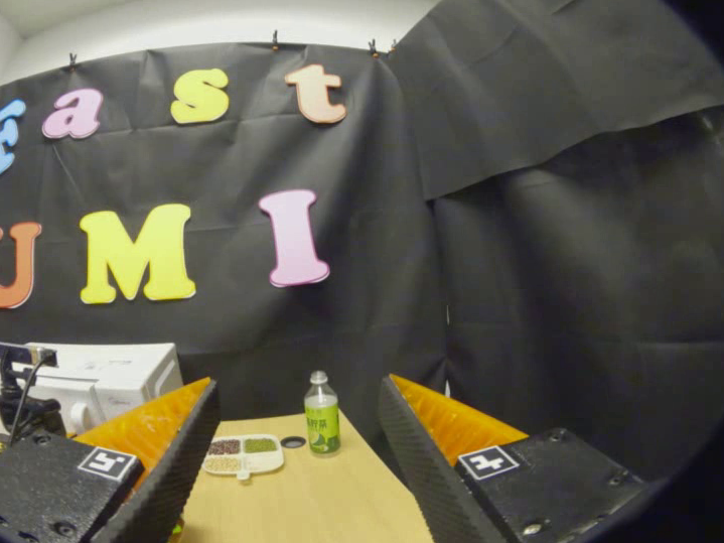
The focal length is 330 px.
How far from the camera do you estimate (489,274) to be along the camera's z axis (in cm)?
73.4

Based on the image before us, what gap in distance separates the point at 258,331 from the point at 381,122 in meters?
0.81

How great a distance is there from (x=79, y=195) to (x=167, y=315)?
19.63 inches

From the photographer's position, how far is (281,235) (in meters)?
0.81

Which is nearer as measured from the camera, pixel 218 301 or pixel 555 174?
pixel 555 174

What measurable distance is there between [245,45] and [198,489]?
1.47 meters

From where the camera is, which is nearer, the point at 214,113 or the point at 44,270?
the point at 44,270

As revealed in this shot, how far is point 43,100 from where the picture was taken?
517 millimetres

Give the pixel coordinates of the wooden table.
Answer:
(306, 531)

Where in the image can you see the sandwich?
(171, 531)

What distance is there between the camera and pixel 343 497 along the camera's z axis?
1.280 feet

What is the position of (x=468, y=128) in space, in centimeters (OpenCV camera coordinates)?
(29.3, -39.9, 72.0)

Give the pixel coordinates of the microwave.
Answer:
[95,380]

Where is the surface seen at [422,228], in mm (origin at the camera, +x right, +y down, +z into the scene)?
(177, -137, 914)

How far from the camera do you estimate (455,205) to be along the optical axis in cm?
81.0

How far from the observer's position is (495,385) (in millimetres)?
712

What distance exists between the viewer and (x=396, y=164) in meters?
0.93

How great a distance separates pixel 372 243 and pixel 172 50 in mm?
1074

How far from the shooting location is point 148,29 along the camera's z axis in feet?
2.36
